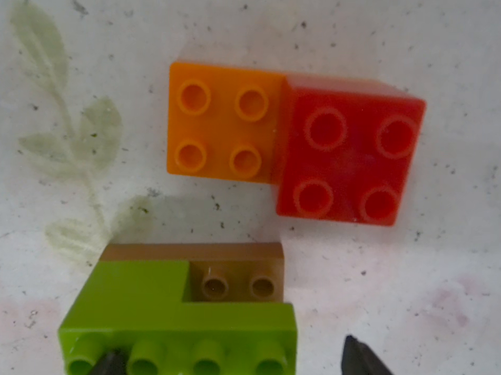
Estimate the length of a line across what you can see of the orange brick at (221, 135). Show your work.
True span ≈ 3.1 cm
Edges: (217, 178), (229, 67)
Span in pixels = √((229 - 217)² + (178 - 67)²) = 112 px
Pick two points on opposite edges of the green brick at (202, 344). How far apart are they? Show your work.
True span ≈ 6.2 cm
Edges: (60, 345), (296, 344)
Span in pixels = √((296 - 60)² + (345 - 344)²) = 236 px
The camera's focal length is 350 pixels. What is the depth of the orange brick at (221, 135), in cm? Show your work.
Depth = focal length × true span / span in pixels = 350 × 3.1 / 112 = 9.7 cm
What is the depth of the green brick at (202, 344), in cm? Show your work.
Depth = focal length × true span / span in pixels = 350 × 6.2 / 236 = 9.2 cm
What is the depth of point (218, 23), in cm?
10.4
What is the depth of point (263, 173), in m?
0.107
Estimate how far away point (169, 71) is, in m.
0.100
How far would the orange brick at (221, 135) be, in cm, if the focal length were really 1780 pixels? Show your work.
Depth = focal length × true span / span in pixels = 1780 × 3.1 / 112 = 49.3 cm
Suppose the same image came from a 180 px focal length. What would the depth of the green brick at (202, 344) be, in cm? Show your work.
Depth = focal length × true span / span in pixels = 180 × 6.2 / 236 = 4.7 cm
